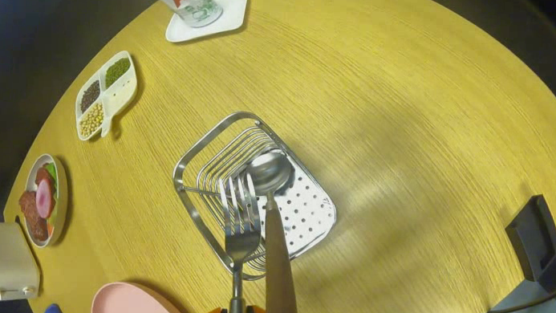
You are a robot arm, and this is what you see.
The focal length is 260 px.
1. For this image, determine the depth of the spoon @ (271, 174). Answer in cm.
23.5 centimetres.
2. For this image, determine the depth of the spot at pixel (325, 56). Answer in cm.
27.6 centimetres.
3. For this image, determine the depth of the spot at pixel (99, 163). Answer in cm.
34.0 centimetres.
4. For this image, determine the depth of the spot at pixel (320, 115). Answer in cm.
25.8 centimetres.
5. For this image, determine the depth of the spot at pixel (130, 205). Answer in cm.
29.9 centimetres.
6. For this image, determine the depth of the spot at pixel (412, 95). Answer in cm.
23.7 centimetres.
